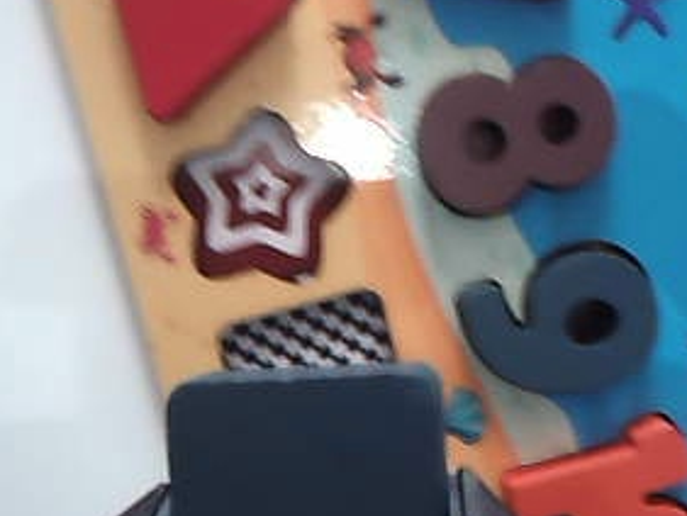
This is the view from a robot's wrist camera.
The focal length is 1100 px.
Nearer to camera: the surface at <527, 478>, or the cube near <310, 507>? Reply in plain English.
When the surface at <527, 478> and the cube near <310, 507> are compared by distance to the camera, the closer is the cube near <310, 507>.
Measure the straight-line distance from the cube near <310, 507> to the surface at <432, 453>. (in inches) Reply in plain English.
The real-world distance between the cube near <310, 507> and the surface at <432, 453> is approximately 0.6 in.
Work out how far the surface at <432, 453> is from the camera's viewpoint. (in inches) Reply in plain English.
The estimated depth of the surface at <432, 453> from the camera is 4.7 in.
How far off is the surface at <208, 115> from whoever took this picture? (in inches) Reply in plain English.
The distance from the camera to the surface at <208, 115> comes out to 8.3 in.
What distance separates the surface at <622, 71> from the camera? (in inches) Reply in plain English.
The estimated depth of the surface at <622, 71> from the camera is 8.4 in.
